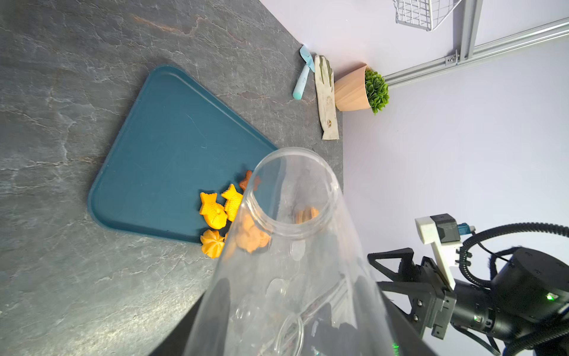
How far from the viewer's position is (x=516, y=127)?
0.564 meters

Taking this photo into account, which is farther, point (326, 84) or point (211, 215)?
point (326, 84)

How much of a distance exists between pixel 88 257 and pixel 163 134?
0.514 feet

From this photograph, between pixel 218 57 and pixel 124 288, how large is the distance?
0.353m

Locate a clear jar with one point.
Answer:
(289, 234)

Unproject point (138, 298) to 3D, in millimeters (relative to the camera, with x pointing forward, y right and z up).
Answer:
(251, -186, -145)

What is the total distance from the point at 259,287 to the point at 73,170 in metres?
0.251

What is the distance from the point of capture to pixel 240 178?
380 millimetres

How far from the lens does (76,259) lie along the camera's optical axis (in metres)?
0.210

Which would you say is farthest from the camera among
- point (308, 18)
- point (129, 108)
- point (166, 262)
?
point (308, 18)

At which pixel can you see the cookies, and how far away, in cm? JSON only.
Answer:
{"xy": [216, 209], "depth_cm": 32.2}

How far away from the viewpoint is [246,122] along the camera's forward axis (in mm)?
384

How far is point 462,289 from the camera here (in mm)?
257

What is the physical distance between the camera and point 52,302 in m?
0.196

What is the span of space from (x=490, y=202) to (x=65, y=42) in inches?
36.89

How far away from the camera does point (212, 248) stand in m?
0.304

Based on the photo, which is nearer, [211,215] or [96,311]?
[96,311]

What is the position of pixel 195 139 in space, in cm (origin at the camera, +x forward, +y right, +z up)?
(31.4, -14.3, 5.2)

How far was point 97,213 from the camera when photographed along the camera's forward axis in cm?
22.2

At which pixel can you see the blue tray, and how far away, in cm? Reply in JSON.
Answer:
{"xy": [160, 147], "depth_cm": 27.5}
